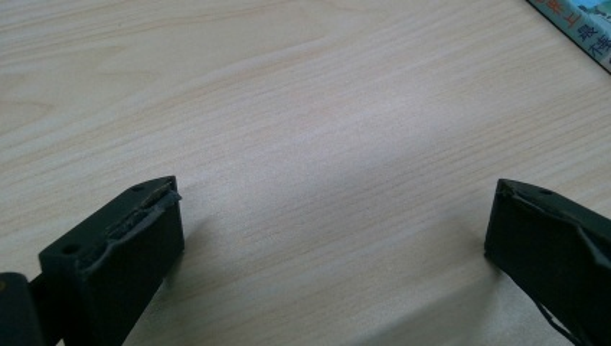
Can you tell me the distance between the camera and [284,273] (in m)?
0.096

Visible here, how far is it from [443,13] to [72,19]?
0.178 meters

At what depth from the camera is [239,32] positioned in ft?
0.472

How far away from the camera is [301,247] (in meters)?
0.100

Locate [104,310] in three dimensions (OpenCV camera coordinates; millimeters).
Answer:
(-37, 25, 57)

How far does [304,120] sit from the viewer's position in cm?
12.2

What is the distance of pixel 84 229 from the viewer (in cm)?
6.0

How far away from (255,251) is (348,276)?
0.030m

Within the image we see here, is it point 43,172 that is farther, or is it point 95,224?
point 43,172

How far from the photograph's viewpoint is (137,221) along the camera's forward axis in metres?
0.068

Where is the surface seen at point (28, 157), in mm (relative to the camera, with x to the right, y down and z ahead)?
(-102, -6, 114)

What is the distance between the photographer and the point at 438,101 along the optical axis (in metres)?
0.126

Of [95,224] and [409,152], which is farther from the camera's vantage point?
[409,152]

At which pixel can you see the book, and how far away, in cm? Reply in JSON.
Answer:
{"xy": [580, 28], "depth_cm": 13.8}

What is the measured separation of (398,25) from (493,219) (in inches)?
4.10

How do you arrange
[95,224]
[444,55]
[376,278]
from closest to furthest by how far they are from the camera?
[95,224]
[376,278]
[444,55]

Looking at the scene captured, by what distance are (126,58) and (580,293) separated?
0.556 ft

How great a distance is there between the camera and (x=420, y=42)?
0.464ft
